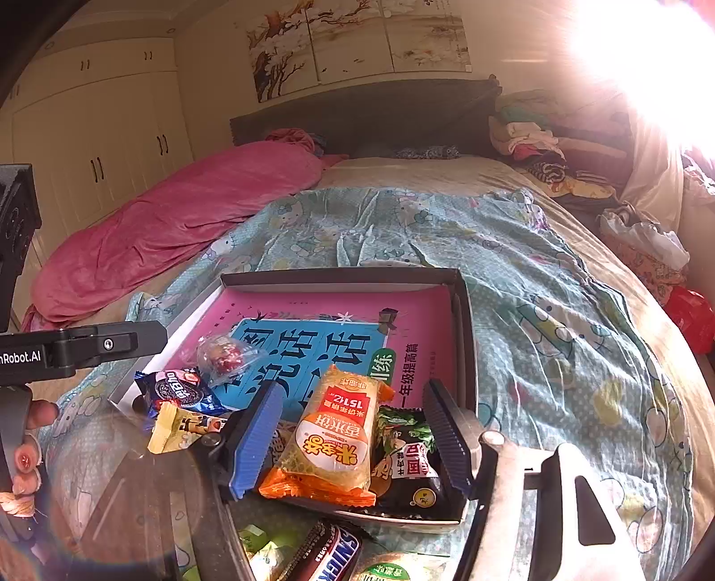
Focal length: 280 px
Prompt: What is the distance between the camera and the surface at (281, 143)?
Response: 0.840 meters.

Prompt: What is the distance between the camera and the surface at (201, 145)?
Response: 2.092 meters.

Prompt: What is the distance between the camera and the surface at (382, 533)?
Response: 0.117 meters.

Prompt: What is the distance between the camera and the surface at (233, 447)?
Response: 0.069 meters.

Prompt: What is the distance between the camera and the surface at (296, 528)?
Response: 0.118 meters.

